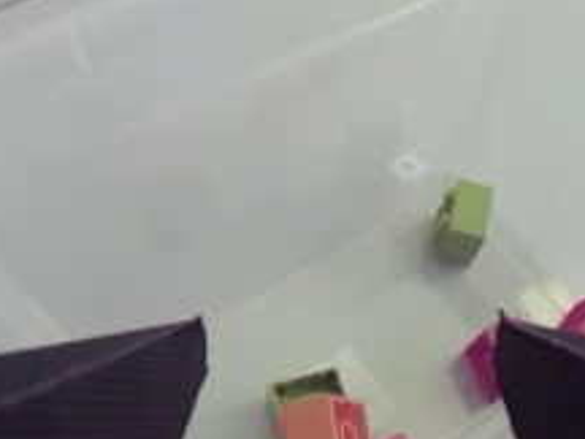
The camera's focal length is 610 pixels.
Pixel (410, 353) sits 29.4 centimeters from the camera.
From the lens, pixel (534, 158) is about 30.3 centimeters away.
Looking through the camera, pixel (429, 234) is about 32.7 centimeters away.
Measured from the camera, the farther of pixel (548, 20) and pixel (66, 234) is pixel (548, 20).
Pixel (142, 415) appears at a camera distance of 8.1 centimeters.
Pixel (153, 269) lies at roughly 24.0 centimeters from the camera.
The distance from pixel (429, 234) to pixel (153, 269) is 15.7 centimeters.
